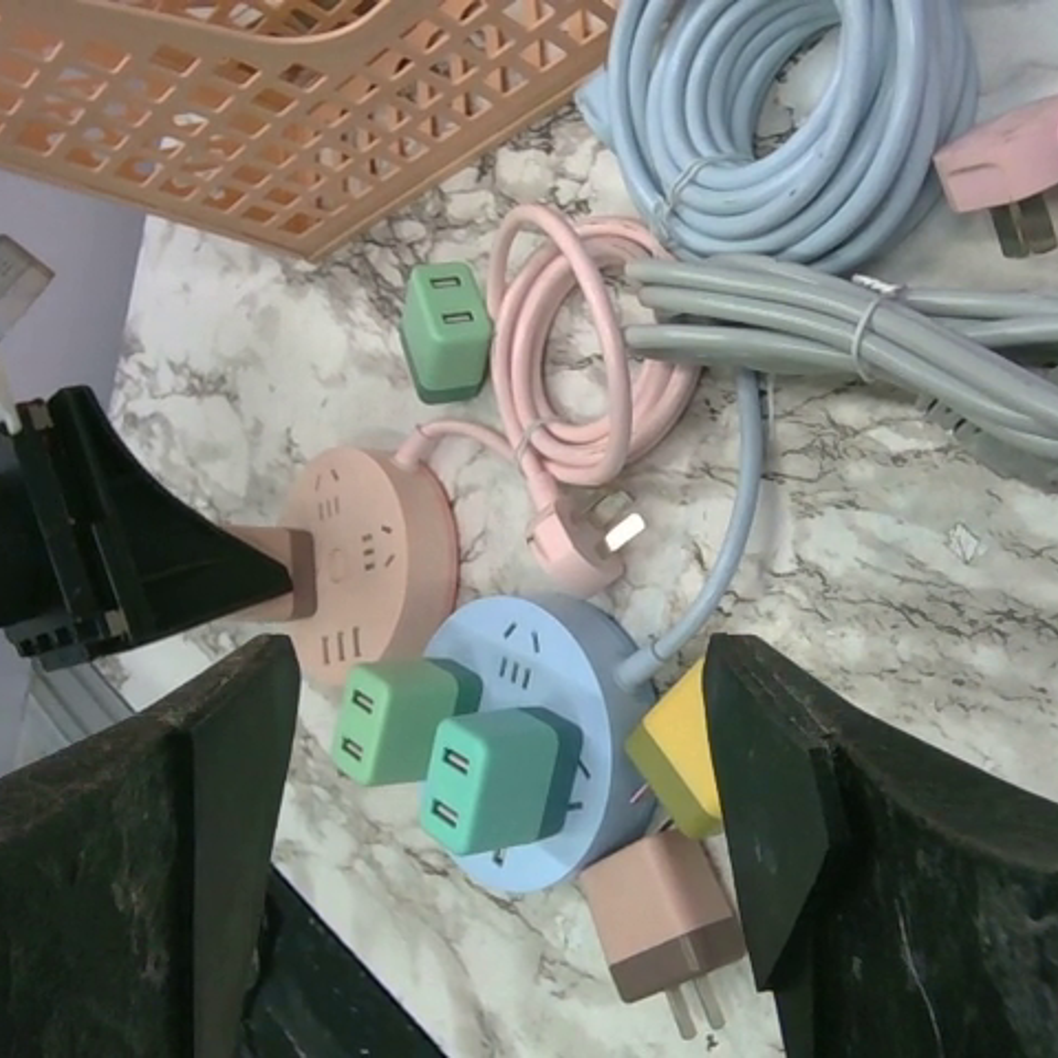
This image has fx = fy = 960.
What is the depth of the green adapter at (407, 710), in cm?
34.1
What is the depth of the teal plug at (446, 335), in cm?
38.7
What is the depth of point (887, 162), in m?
0.249
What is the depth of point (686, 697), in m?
0.300
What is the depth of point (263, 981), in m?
0.506
